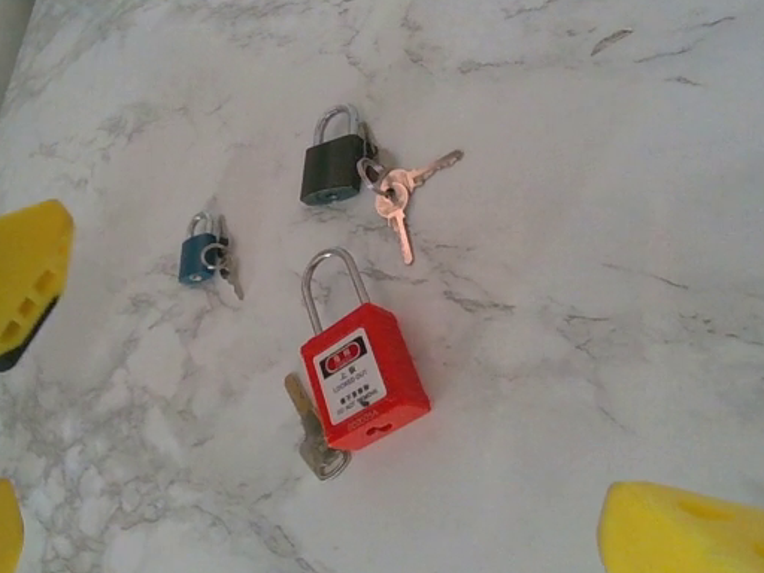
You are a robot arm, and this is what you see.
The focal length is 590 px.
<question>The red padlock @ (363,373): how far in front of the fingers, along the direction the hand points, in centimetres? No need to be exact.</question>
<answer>around 12 cm</answer>
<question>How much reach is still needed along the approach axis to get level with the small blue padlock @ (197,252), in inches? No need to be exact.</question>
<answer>around 9 in</answer>
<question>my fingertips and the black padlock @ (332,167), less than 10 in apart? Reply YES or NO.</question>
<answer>YES</answer>
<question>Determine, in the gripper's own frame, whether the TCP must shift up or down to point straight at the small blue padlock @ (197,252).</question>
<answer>down</answer>
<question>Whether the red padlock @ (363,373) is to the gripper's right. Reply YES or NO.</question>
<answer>YES</answer>
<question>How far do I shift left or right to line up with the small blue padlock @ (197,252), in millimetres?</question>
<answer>64 mm to the left</answer>
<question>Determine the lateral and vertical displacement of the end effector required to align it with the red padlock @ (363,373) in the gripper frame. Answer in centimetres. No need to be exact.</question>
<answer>2 cm to the right, then 5 cm down</answer>
